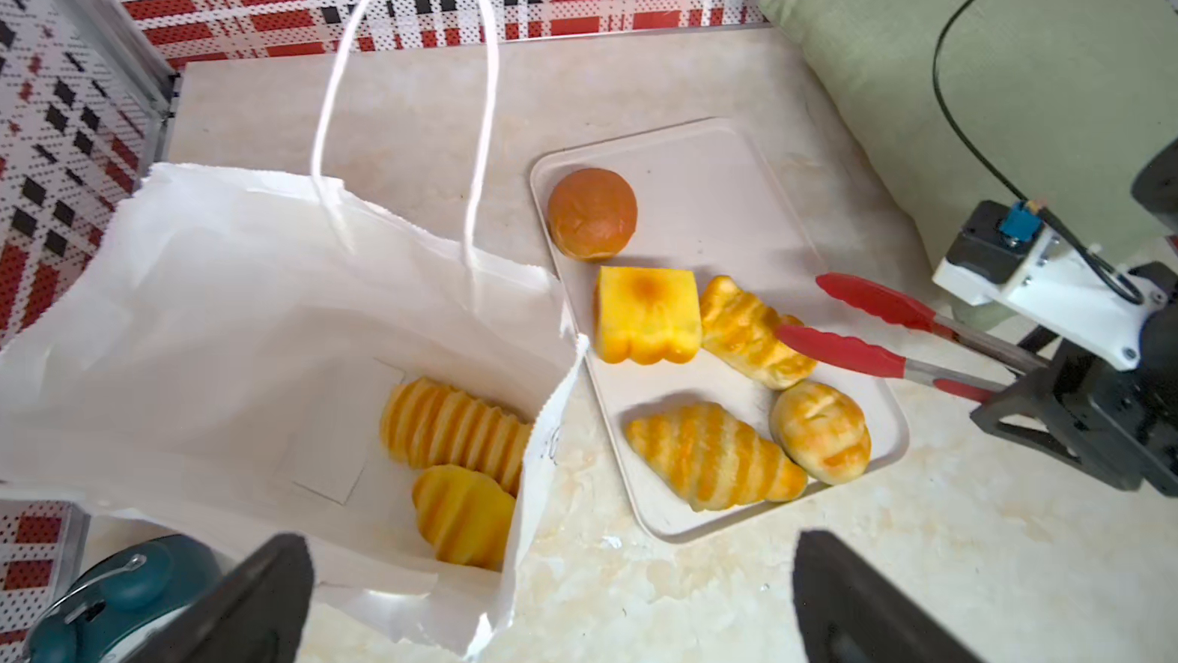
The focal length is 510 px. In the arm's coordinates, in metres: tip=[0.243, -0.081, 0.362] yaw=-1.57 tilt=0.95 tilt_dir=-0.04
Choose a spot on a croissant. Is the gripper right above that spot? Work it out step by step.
Croissant: at (708, 458)
Spot straight below the gripper: (520, 556)
Gap right in the picture ≈ 0.146 m
Gap up in the picture ≈ 0.064 m
Picture right, in the arm's axes = (cos(yaw), sin(yaw)) = (cos(-1.57), sin(-1.57)) = (0.001, -1.000)
Picture up, in the arm's axes = (-sin(yaw), cos(yaw)) = (1.000, 0.001)
Move = gap right · picture right + gap up · picture up = 0.146 · (0.001, -1.000) + 0.064 · (1.000, 0.001) = (0.064, -0.146) m
Goal = tip + move = (0.243, -0.081) + (0.064, -0.146) = (0.307, -0.227) m
Length of the move = √(0.064² + (-0.146)²) = 0.159 m
Lined up (within 0.02 m)? 0.159 ≥ 0.02, so no
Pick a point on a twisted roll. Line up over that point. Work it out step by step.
Twisted roll: at (753, 332)
Spot straight below the gripper: (520, 556)
Gap right in the picture ≈ 0.205 m
Gap up in the picture ≈ 0.168 m
Picture right, in the arm's axes = (cos(yaw), sin(yaw)) = (cos(-1.57), sin(-1.57)) = (0.001, -1.000)
Picture up, in the arm's axes = (-sin(yaw), cos(yaw)) = (1.000, 0.001)
Move = gap right · picture right + gap up · picture up = 0.205 · (0.001, -1.000) + 0.168 · (1.000, 0.001) = (0.168, -0.205) m
Goal = tip + move = (0.243, -0.081) + (0.168, -0.205) = (0.411, -0.286) m
Length of the move = √(0.168² + (-0.205)²) = 0.265 m
Lined up before moving (within 0.02 m)? 0.265 ≥ 0.02, so no
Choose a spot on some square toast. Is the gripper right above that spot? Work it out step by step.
Square toast: at (645, 315)
Spot straight below the gripper: (520, 556)
Gap right in the picture ≈ 0.105 m
Gap up in the picture ≈ 0.177 m
Picture right, in the arm's axes = (cos(yaw), sin(yaw)) = (cos(-1.57), sin(-1.57)) = (0.001, -1.000)
Picture up, in the arm's axes = (-sin(yaw), cos(yaw)) = (1.000, 0.001)
Move = gap right · picture right + gap up · picture up = 0.105 · (0.001, -1.000) + 0.177 · (1.000, 0.001) = (0.177, -0.105) m
Goal = tip + move = (0.243, -0.081) + (0.177, -0.105) = (0.420, -0.186) m
Length of the move = √(0.177² + (-0.105)²) = 0.206 m
Lined up (within 0.02 m)? 0.206 ≥ 0.02, so no
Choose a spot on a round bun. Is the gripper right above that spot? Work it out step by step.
Round bun: at (591, 214)
Spot straight below the gripper: (520, 556)
Gap right in the picture ≈ 0.062 m
Gap up in the picture ≈ 0.277 m
Picture right, in the arm's axes = (cos(yaw), sin(yaw)) = (cos(-1.57), sin(-1.57)) = (0.001, -1.000)
Picture up, in the arm's axes = (-sin(yaw), cos(yaw)) = (1.000, 0.001)
Move = gap right · picture right + gap up · picture up = 0.062 · (0.001, -1.000) + 0.277 · (1.000, 0.001) = (0.277, -0.062) m
Goal = tip + move = (0.243, -0.081) + (0.277, -0.062) = (0.520, -0.143) m
Length of the move = √(0.277² + (-0.062)²) = 0.284 m
Lined up (within 0.02 m)? 0.284 ≥ 0.02, so no
